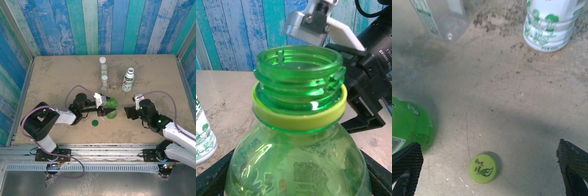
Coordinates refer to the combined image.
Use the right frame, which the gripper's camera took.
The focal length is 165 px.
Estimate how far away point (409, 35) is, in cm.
28.8
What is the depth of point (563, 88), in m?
0.212
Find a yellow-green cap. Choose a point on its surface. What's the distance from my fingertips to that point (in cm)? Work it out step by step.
Where the fingertips would meet: pixel (489, 150), depth ≈ 9.6 cm
Yellow-green cap: pixel (483, 168), depth ≈ 17.3 cm
Forward = object depth - fingertip depth = 17.3 - 9.6 = 7.7 cm
Right of the fingertips ≈ -0.5 cm
Down from the fingertips ≈ 4.5 cm
Total distance = √(forward² + right² + down²) = √(7.7² + (-0.5)² + 4.5²) = 8.9 cm
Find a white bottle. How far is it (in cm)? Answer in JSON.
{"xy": [554, 19], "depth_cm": 18.2}
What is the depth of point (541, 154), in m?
0.182
